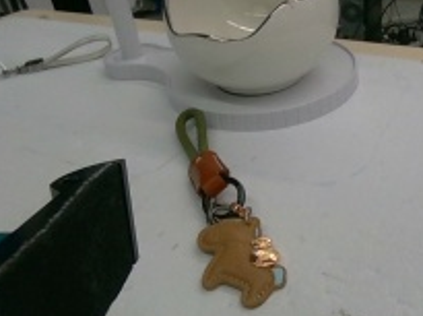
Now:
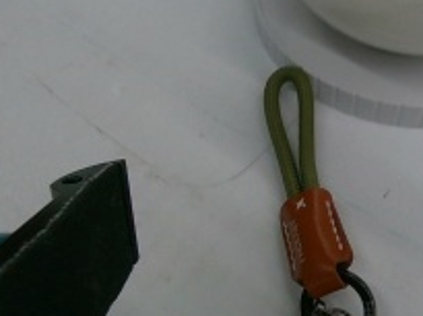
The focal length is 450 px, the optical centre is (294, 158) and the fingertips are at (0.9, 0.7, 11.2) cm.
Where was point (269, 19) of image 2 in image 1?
[176, 94]
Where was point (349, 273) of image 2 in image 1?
[229, 177]
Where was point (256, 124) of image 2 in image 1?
[172, 143]
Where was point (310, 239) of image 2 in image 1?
[204, 169]
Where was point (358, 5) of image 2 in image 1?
[223, 59]
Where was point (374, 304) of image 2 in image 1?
[244, 191]
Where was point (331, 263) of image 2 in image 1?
[216, 174]
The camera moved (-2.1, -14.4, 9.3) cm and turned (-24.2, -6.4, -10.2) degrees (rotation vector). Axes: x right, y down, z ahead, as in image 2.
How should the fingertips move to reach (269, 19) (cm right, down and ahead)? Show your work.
Same point in image 1: (176, 94)
Lens distortion: small
Without the rotation = (176, 94) rotated by (24.2, 6.4, 10.2) degrees = (247, -141)
Parallax in y = -141 - 19 = -160 px
Pixels from centre = -141 - 158 = -299 px
Depth = (focal length * move down - pixels from centre * move ahead) / parallax = (450 * (-14.4) - (-299) * 9.3) / (-160) = (-6480 - (-2780.7)) / (-160) = -3699.3 / (-160) = 23.1 cm
Right of the camera = (x - centre x) * depth / focal length = (269 - 294) * 23.1 / 450 = -1.3 cm
Down from the camera = (y - centre y) * depth / focal length = (19 - 158) * 23.1 / 450 = -7.1 cm
From the fingertips = (right, down, depth) - fingertips = (-1.3, -7.1, 23.1) - (0.9, 0.7, 11.2) = (-2.2, -7.8, 11.9) cm
Between the fingers? no
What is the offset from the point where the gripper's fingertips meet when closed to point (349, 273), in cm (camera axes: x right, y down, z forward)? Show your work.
Same point in image 1: (229, 177)
Lens distortion: small
Without the rotation = (229, 177) rotated by (24.2, 6.4, 10.2) degrees = (293, -29)
Parallax in y = -29 - 273 = -302 px
Pixels from centre = -29 - 158 = -187 px
Depth = (focal length * move down - pixels from centre * move ahead) / parallax = (450 * (-14.4) - (-187) * 9.3) / (-302) = (-6480 - (-1739.1)) / (-302) = -4740.9 / (-302) = 15.7 cm
Right of the camera = (x - centre x) * depth / focal length = (349 - 294) * 15.7 / 450 = 1.9 cm
Down from the camera = (y - centre y) * depth / focal length = (273 - 158) * 15.7 / 450 = 4.0 cm
From the fingertips = (right, down, depth) - fingertips = (1.9, 4.0, 15.7) - (0.9, 0.7, 11.2) = (1.0, 3.3, 4.5) cm
Between the fingers? no
